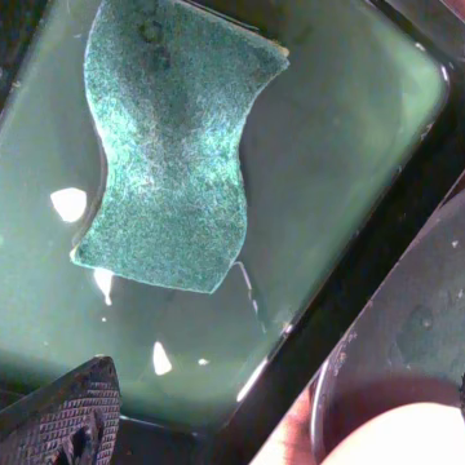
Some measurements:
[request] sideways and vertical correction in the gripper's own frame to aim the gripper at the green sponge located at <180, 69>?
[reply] Shift 4.4 centimetres left and 5.8 centimetres up.
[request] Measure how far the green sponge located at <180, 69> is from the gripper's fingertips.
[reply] It measures 12.9 centimetres.
